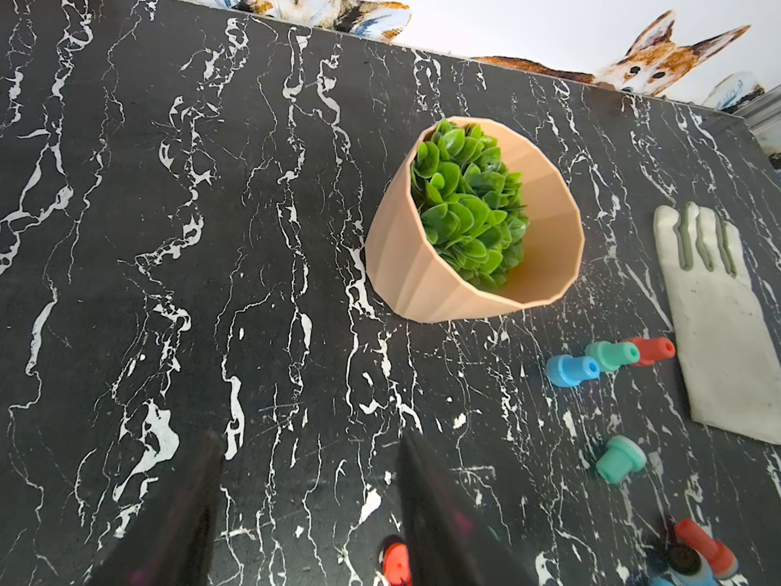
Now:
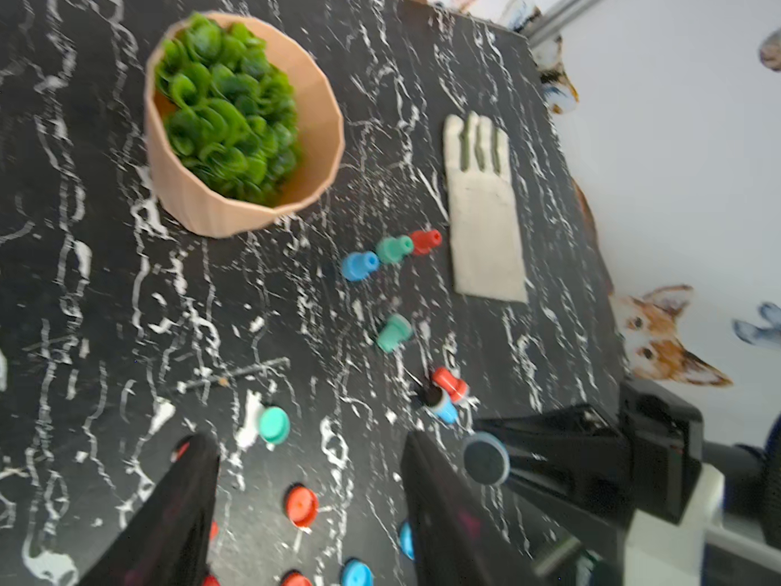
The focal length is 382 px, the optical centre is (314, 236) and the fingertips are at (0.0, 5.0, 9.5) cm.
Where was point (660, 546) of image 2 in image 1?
out of view
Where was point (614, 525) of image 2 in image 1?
out of view
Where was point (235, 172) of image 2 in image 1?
[476, 263]
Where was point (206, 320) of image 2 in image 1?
[410, 408]
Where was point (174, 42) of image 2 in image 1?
[426, 143]
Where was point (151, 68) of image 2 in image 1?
[407, 166]
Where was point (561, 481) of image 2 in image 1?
out of view
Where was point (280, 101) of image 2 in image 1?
[514, 195]
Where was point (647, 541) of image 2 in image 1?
out of view
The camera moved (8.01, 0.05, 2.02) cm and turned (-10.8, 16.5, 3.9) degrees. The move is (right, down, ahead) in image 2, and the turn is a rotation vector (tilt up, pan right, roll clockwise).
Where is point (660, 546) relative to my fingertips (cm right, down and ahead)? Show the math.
Same point in image 1: out of view, so can't triangulate
Estimated depth ≈ 13.8 cm
Right of the camera ≈ 12.6 cm
Down from the camera ≈ 10.5 cm
Offset = (right, down, depth) − fingertips = (12.6, 10.5, 13.8) − (0.0, 5.0, 9.5) = (12.6, 5.5, 4.3) cm
Would the fingertips close on that exact spot? no
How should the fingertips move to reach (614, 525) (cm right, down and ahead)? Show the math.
Same point in image 1: out of view, so can't triangulate
Estimated depth ≈ 19.4 cm
Right of the camera ≈ 15.3 cm
Down from the camera ≈ 13.8 cm
Offset = (right, down, depth) − fingertips = (15.3, 13.8, 19.4) − (0.0, 5.0, 9.5) = (15.3, 8.8, 9.9) cm
Would the fingertips close on that exact spot? no
